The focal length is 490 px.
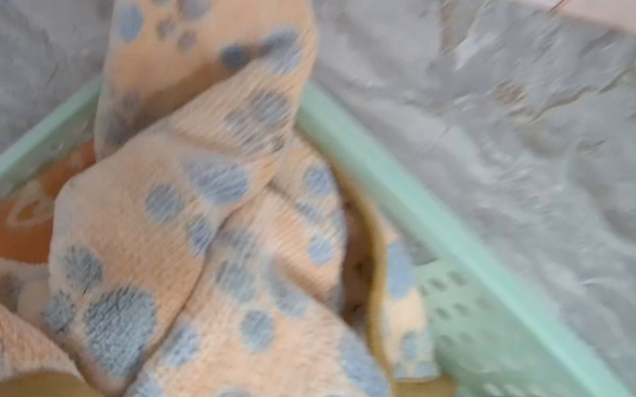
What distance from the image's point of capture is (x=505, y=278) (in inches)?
9.42

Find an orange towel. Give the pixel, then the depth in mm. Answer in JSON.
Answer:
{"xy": [9, 217], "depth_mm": 182}

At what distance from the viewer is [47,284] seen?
154 millimetres

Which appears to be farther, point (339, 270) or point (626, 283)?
point (626, 283)

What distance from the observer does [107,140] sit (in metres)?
0.197

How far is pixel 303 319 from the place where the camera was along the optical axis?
19.7 cm

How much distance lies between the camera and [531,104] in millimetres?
374

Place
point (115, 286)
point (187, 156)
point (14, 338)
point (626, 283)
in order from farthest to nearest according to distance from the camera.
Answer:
point (626, 283) > point (187, 156) > point (115, 286) > point (14, 338)

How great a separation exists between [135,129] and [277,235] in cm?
7.3

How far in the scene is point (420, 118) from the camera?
0.346 meters

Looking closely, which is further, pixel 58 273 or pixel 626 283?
pixel 626 283

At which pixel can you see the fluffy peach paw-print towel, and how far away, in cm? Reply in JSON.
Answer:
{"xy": [208, 248], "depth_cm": 18.0}

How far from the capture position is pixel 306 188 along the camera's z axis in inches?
9.02

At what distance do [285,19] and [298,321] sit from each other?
111 mm

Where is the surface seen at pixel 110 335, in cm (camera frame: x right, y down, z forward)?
(-6.7, 4.2, 15.0)

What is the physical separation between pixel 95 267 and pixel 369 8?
10.70 inches

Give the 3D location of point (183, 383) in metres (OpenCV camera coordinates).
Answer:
(-0.045, 0.057, 0.160)

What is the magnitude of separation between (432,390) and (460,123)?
6.36 inches

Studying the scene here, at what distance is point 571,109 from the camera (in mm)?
382
